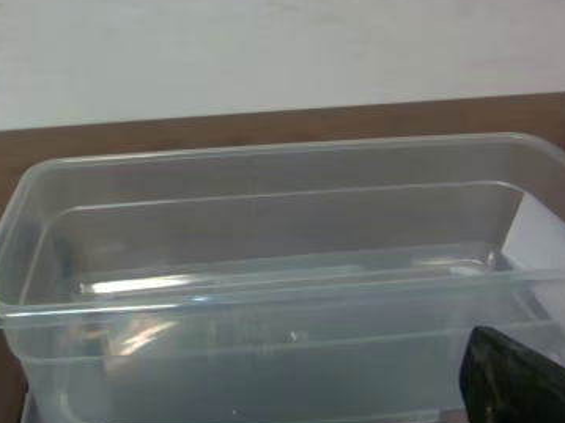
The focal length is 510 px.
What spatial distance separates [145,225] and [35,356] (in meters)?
0.13

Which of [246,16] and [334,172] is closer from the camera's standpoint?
[334,172]

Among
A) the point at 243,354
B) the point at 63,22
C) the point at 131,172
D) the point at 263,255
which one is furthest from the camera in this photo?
the point at 63,22

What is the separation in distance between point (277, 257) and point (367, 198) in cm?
7.4

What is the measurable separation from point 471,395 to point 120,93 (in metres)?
0.56

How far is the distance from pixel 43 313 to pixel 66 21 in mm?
434

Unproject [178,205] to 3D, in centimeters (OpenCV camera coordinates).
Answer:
(-6.8, -0.4, 32.6)

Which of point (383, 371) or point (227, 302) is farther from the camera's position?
point (383, 371)

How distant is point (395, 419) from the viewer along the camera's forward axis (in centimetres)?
28.3

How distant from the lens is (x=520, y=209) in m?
0.36

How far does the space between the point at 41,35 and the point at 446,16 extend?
470 mm

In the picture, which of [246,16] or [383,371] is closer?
[383,371]

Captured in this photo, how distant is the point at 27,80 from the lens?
54.3 centimetres

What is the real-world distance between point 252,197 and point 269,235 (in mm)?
35

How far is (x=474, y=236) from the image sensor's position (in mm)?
389

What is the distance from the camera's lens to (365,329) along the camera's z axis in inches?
9.45

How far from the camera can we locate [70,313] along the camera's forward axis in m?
0.20

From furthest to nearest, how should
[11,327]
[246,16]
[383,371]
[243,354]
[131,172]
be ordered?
[246,16] → [131,172] → [383,371] → [243,354] → [11,327]

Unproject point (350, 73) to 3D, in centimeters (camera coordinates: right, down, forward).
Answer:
(8.0, -17.0, 63.7)

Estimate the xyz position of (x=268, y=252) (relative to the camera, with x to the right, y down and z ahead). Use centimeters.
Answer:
(-1.1, 2.9, 36.7)

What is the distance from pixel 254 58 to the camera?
596mm

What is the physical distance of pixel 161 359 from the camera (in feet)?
0.74

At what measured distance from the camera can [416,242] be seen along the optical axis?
0.39 m
